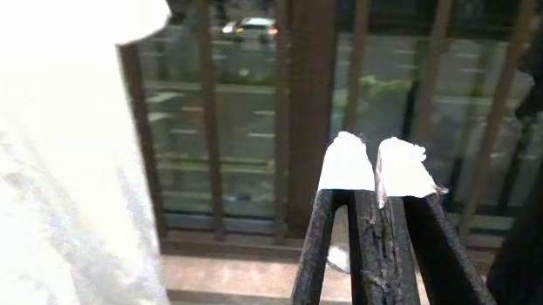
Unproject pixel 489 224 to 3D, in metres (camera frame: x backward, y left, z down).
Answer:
(-1.120, -0.450, 0.149)

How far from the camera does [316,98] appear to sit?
0.99m

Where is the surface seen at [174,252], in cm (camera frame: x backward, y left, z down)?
(-121.2, 20.5, 21.4)

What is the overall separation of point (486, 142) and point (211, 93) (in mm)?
518

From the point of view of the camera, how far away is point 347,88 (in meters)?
0.98

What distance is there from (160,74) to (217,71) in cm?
10.5

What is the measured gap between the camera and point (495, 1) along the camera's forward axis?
0.86 meters

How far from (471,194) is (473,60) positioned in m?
0.29

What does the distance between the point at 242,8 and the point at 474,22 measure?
37.8 centimetres

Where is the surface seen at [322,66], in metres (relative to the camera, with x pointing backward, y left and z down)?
(-0.958, -0.088, -0.145)

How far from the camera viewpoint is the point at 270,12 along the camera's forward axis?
3.087 feet

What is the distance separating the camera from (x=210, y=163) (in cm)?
115.0

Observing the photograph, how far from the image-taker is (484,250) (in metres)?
1.14

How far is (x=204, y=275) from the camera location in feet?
3.87

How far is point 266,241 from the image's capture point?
118.2cm

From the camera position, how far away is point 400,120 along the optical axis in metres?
1.01
